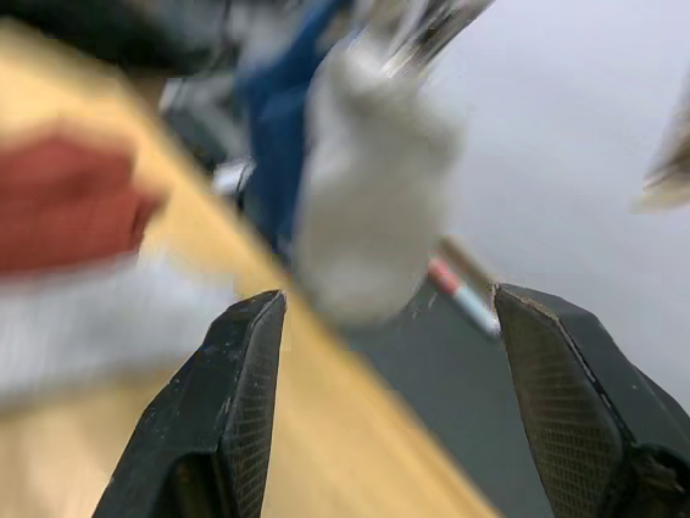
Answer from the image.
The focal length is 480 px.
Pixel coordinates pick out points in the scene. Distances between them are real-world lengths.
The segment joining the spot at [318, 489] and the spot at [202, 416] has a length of 25.0 cm.
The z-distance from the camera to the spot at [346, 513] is 27.9 cm.
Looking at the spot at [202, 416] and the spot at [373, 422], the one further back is the spot at [373, 422].
